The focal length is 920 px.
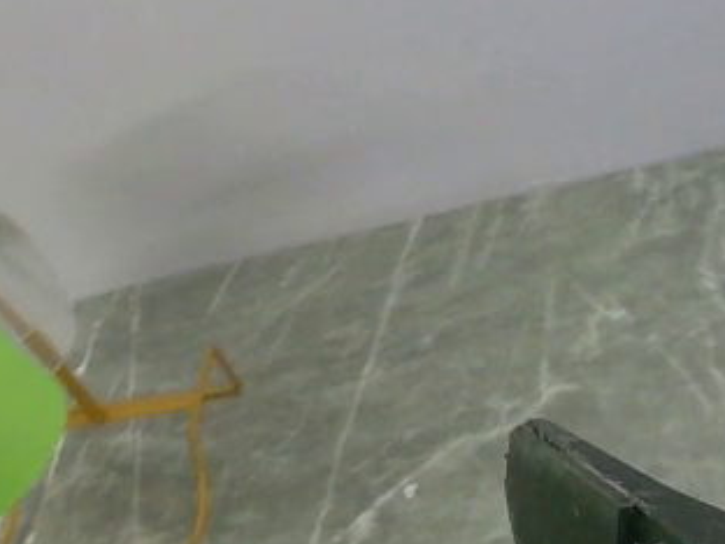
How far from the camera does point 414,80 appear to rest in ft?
2.116

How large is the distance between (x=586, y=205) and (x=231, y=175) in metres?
0.262

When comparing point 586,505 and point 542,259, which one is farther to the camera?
point 542,259

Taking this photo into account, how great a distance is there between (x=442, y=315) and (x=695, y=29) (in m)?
0.244

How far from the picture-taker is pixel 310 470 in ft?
1.839

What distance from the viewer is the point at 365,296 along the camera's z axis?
2.191 ft

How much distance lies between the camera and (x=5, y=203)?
28.22 inches

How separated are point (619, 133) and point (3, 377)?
474 millimetres

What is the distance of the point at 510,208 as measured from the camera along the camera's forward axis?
0.696m

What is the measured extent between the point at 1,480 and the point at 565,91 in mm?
462

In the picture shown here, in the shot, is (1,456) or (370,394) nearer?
(1,456)

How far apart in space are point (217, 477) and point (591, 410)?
0.234m

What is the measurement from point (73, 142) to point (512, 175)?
33.0 centimetres

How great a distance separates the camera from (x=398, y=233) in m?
0.711

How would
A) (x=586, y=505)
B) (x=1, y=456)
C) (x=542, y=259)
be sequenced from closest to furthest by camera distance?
(x=586, y=505) → (x=1, y=456) → (x=542, y=259)

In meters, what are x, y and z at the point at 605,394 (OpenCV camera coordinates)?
(0.140, 0.071, 0.543)

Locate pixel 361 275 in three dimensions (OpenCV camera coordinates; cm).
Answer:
(-0.2, 0.3, 68.8)

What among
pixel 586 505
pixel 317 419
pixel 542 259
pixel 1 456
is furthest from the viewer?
pixel 542 259

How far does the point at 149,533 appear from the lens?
55.8cm

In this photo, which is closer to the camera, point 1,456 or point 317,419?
point 1,456

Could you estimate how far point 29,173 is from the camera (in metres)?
0.698

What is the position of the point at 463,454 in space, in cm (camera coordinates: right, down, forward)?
(5.8, 10.7, 53.8)

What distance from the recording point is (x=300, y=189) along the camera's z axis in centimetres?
70.8
